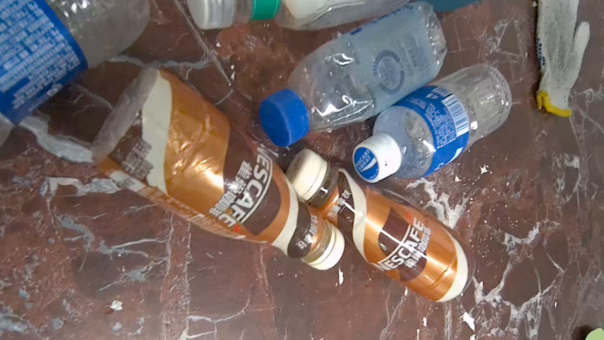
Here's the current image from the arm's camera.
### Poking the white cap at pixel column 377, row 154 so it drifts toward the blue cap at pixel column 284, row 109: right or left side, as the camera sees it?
right

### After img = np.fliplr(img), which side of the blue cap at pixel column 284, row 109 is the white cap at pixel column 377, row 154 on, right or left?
left

